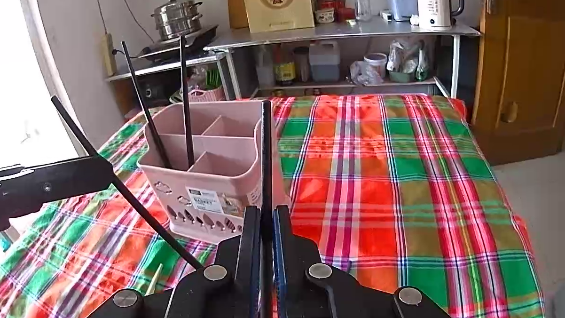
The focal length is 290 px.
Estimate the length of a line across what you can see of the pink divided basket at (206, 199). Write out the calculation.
Physical span ≈ 16.8 cm
Edges: (199, 102), (199, 239)
Apparent span = 239 - 102 = 137 px
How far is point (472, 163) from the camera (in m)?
0.342
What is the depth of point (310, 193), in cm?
37.0
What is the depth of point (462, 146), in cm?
37.8
